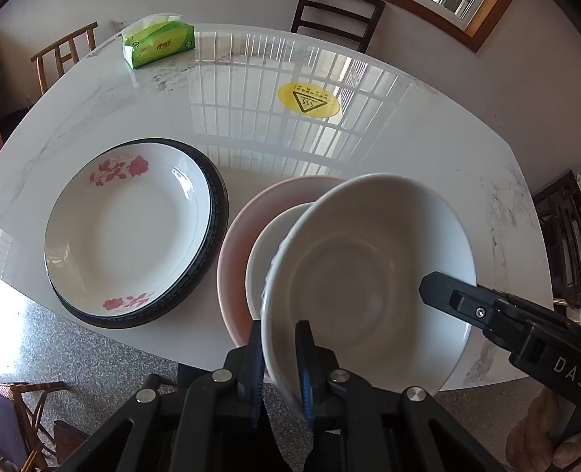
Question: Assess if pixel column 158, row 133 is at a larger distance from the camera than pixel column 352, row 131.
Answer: No.

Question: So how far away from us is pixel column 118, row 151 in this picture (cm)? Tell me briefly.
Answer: Somewhere near 20.3 cm.

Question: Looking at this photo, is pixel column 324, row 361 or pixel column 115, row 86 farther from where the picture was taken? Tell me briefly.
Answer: It's pixel column 115, row 86.

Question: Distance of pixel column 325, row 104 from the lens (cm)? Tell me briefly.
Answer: The camera is 34.8 cm from pixel column 325, row 104.

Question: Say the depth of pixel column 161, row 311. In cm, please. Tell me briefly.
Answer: 15.9 cm.

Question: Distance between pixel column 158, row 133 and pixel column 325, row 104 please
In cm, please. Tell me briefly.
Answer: Straight line: 24.6 cm.

